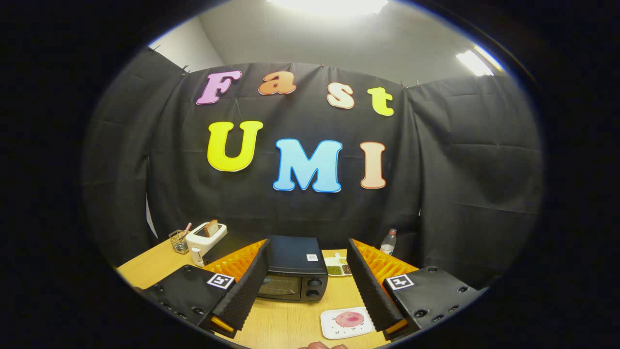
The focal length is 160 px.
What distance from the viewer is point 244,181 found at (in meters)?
0.710

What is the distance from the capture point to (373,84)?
0.861 m

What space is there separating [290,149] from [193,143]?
567 mm

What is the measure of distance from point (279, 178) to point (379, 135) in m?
0.641

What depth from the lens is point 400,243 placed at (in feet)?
2.533

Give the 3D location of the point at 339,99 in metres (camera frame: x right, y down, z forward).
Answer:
(0.150, -0.523, 0.812)

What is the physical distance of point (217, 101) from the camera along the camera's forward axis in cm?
66.7

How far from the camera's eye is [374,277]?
7.1 centimetres

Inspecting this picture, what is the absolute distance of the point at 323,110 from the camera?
792 mm

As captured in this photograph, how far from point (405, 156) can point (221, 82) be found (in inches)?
50.09

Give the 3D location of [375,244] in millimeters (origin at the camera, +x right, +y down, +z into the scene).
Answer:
(375, 481, 826)

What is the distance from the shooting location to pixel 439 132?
698mm

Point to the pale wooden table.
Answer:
[286,322]

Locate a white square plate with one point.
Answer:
(346, 323)

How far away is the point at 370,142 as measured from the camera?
0.831 meters

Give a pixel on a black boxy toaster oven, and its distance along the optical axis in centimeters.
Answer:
[290, 269], 30.5 centimeters

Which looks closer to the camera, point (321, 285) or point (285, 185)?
point (321, 285)

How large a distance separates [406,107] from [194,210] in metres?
1.531

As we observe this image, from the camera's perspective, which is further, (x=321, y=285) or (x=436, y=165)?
(x=436, y=165)

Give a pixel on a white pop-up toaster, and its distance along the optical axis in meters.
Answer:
(206,240), 0.393 meters
